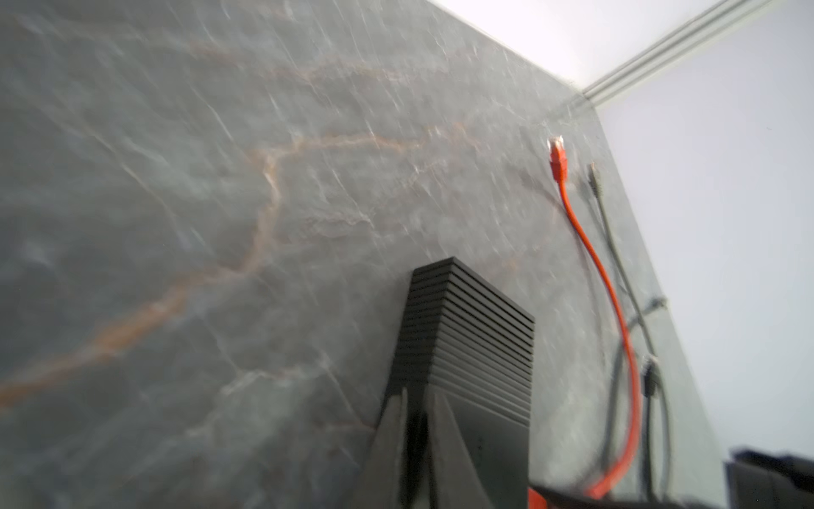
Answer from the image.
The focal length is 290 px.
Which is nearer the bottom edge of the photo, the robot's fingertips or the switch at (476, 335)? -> The robot's fingertips are nearer the bottom of the photo than the switch at (476, 335).
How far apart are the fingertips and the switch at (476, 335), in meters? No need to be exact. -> Close to 0.04 meters.
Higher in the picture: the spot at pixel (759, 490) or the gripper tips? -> In the picture, the gripper tips appear higher than the spot at pixel (759, 490).
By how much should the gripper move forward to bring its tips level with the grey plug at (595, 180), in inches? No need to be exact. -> The grey plug at (595, 180) is 12 inches ahead.
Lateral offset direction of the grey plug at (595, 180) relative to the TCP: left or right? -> My answer: right.
